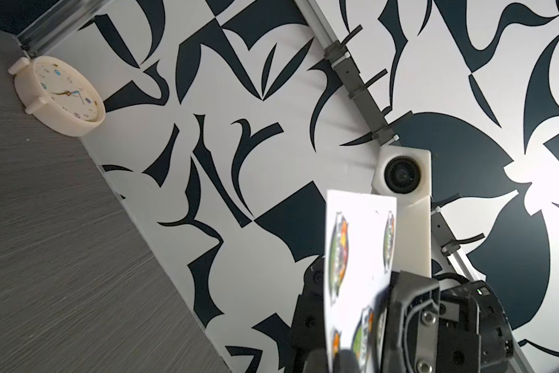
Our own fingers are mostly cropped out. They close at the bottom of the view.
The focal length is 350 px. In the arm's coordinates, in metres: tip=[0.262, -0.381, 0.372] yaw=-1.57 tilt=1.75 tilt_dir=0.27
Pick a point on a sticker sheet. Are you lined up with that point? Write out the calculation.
Sticker sheet: pixel (359, 234)
Going straight down, the gripper lands at: (326, 370)
Offset right in the picture ~ -0.021 m (measured parallel to the ground, though from here the point appears right of the landing spot)
Offset up in the picture ~ 0.014 m
Picture right, in the arm's axes = (cos(yaw), sin(yaw)) = (cos(-1.57), sin(-1.57)) = (0.001, -1.000)
Picture up, in the arm's axes = (-sin(yaw), cos(yaw)) = (1.000, 0.001)
Move = offset right * picture right + offset up * picture up = -0.021 * (0.001, -1.000) + 0.014 * (1.000, 0.001) = (0.014, 0.021) m
Target = tip + move = (0.262, -0.381) + (0.014, 0.021) = (0.276, -0.360) m
Distance to move = sqrt(0.014**2 + 0.021**2) = 0.025 m
Lined up (within 0.02 m)? 0.025 >= 0.02, so no
